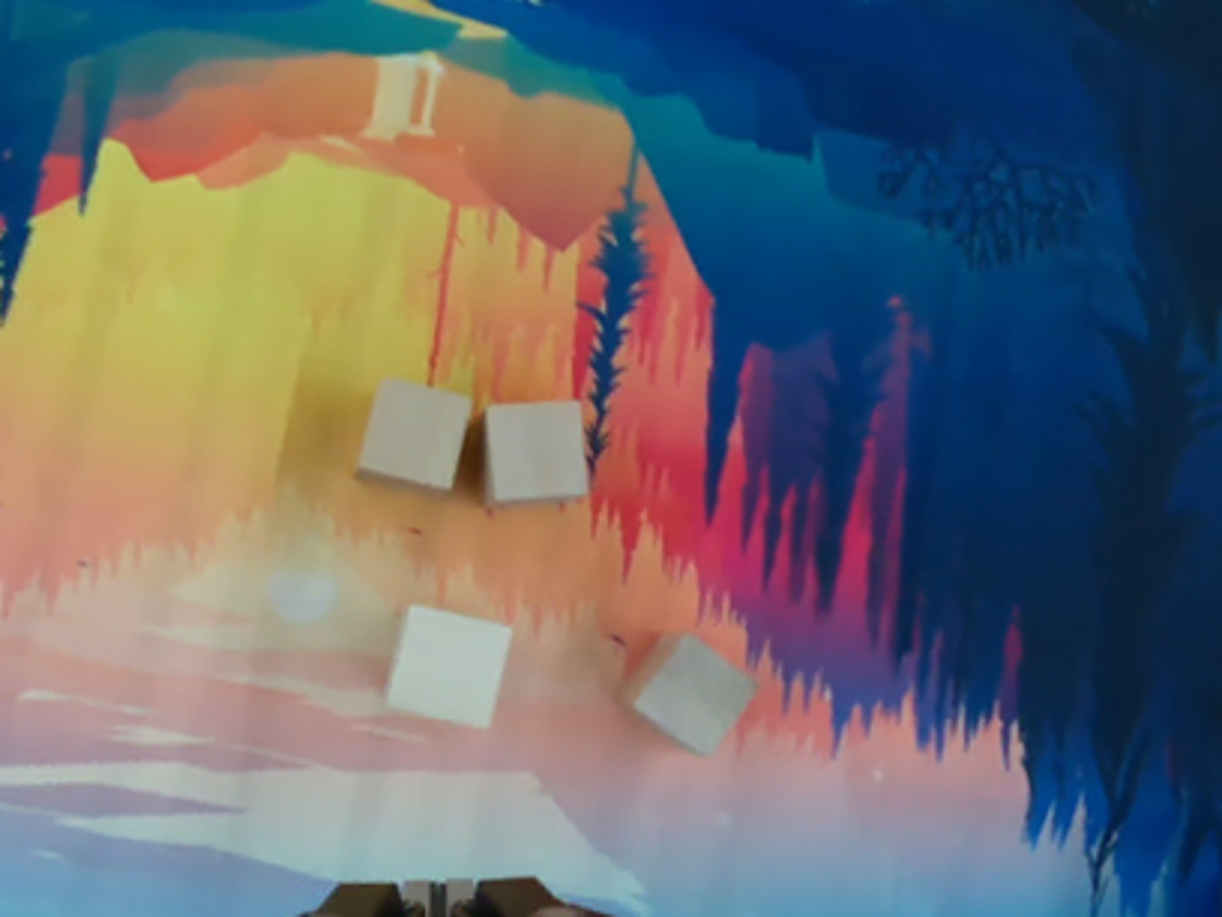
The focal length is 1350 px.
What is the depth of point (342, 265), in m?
0.450
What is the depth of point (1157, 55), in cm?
48.6
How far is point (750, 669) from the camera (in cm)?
45.6
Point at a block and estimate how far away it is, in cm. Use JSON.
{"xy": [453, 648], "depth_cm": 38.4}
